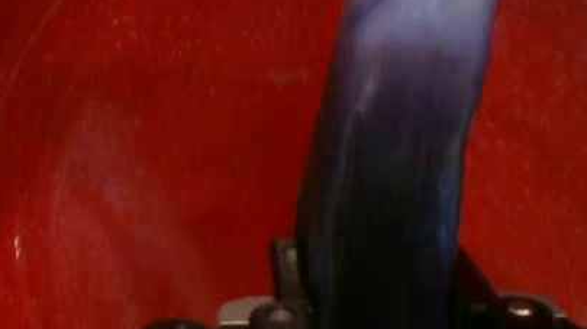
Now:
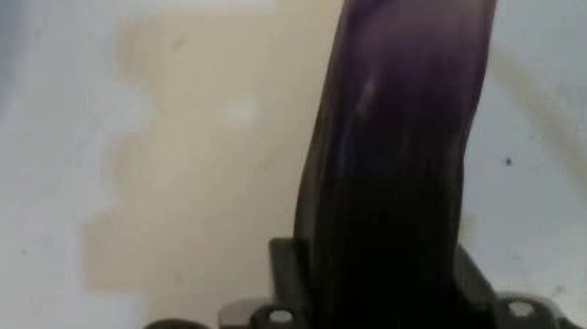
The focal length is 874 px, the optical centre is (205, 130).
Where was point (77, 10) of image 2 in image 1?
out of view
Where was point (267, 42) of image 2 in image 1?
out of view
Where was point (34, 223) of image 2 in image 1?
out of view
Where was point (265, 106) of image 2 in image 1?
out of view
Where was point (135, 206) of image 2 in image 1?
out of view
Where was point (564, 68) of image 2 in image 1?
out of view
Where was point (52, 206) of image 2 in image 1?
out of view
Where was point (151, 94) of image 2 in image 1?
out of view
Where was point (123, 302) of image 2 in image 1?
out of view
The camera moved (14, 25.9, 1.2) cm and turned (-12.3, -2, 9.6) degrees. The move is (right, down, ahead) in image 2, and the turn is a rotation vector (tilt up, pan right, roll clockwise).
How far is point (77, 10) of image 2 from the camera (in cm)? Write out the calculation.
Same point in image 1: out of view, so can't triangulate
Depth ≈ 31.0 cm
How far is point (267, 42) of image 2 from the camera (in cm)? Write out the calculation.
Same point in image 1: out of view, so can't triangulate
Depth ≈ 30.9 cm
